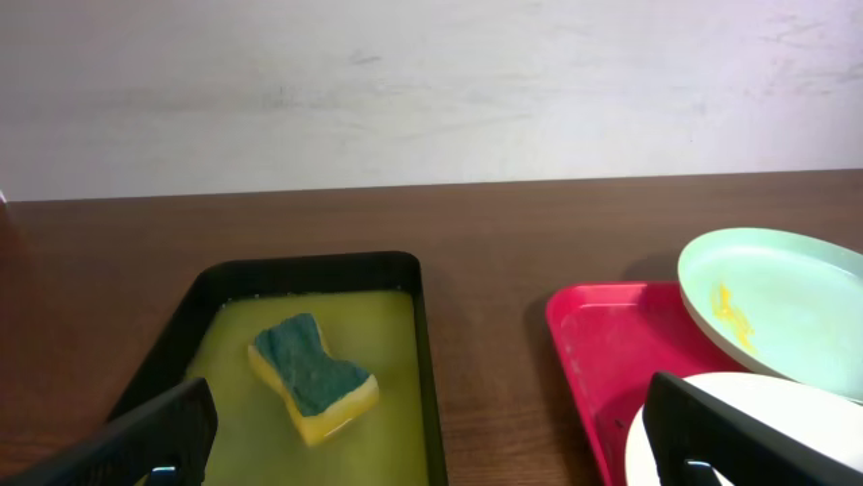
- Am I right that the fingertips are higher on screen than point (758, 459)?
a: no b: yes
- b: yes
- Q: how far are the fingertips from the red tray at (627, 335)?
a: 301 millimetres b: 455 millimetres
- a: 301 millimetres
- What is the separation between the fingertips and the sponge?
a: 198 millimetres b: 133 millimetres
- a: 198 millimetres
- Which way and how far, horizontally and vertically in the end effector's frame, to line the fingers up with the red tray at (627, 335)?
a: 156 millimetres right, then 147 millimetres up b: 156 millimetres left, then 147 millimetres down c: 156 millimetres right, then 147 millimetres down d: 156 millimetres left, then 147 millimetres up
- c: 156 millimetres right, then 147 millimetres down
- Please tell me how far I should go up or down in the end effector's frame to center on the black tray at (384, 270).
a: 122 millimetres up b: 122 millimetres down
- b: 122 millimetres down
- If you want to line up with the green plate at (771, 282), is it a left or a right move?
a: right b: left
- a: right
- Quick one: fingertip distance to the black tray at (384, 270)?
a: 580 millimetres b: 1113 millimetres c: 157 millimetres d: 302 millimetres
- d: 302 millimetres
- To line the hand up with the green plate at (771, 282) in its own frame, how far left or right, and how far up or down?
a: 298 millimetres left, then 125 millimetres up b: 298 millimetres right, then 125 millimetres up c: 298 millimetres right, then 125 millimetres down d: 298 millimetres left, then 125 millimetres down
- c: 298 millimetres right, then 125 millimetres down
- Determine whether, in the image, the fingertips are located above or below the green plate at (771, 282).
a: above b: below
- b: below
